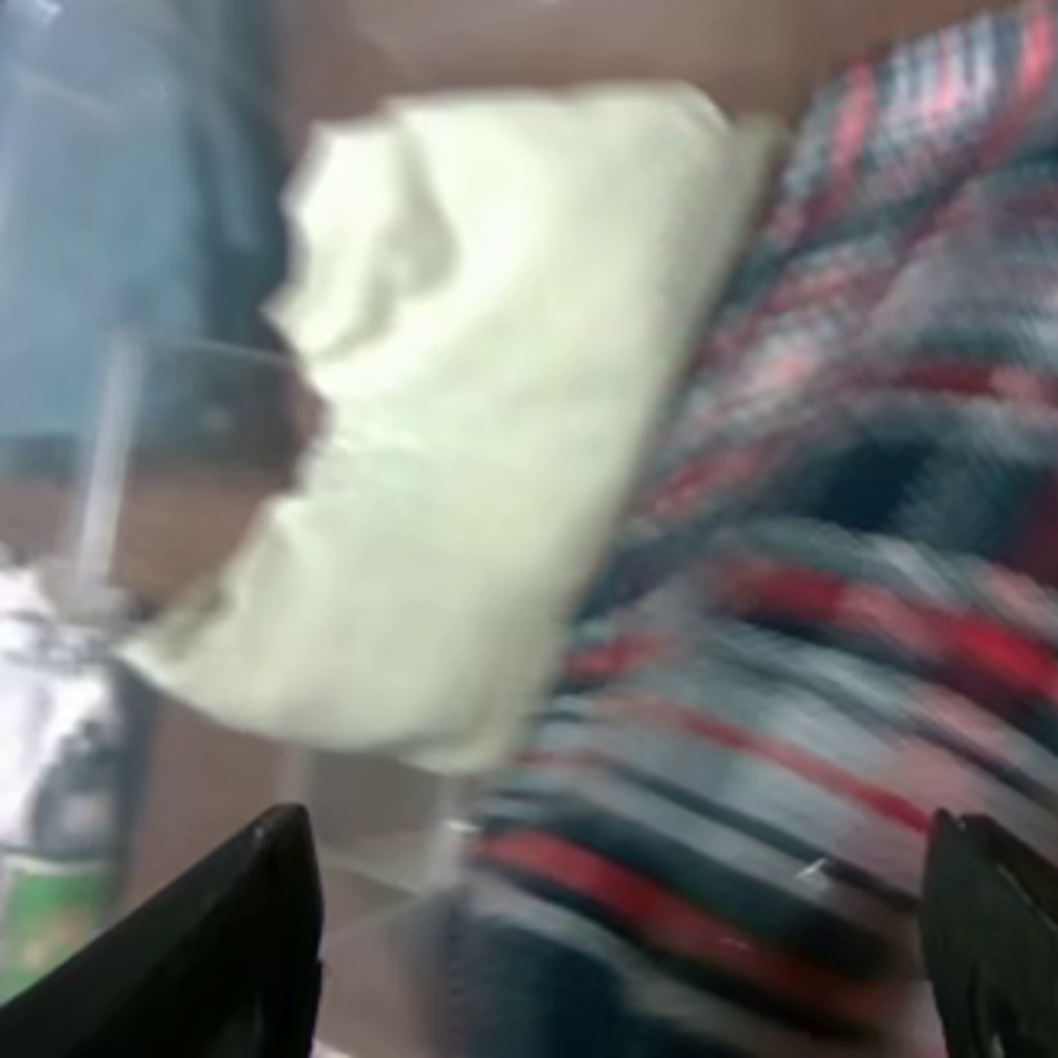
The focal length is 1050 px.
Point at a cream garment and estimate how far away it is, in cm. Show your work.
Location: (522, 220)
Opposite edges: (284, 737), (571, 94)
Size in the image = sqrt((571 - 284)^2 + (737 - 94)^2) = 704 px
Real size ≈ 17.9 cm
Depth = focal length * real size / size in the image = 1050 * 17.9 / 704 = 26.7 cm
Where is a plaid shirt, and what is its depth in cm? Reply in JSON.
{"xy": [902, 693], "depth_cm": 14.4}
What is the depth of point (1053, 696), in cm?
14.0
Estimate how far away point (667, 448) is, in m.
0.23
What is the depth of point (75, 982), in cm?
6.1
